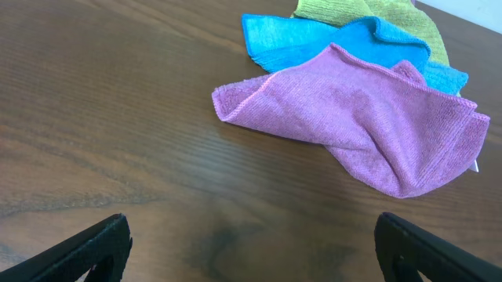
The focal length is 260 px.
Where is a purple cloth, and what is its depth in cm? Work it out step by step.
Location: (401, 132)
Endpoints: (275, 73), (472, 161)
Size in the image = sqrt((472 - 275)^2 + (161 - 73)^2) = 216 px
Real size ≈ 20.7 cm
Distance = focal length * real size / size in the image = 260 * 20.7 / 216 = 24.9 cm
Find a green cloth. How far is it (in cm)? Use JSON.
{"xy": [400, 12], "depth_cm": 34.1}
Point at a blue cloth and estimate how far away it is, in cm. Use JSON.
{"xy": [285, 40], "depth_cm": 31.3}
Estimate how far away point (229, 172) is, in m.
0.212
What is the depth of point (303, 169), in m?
0.233
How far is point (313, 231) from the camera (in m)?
0.205
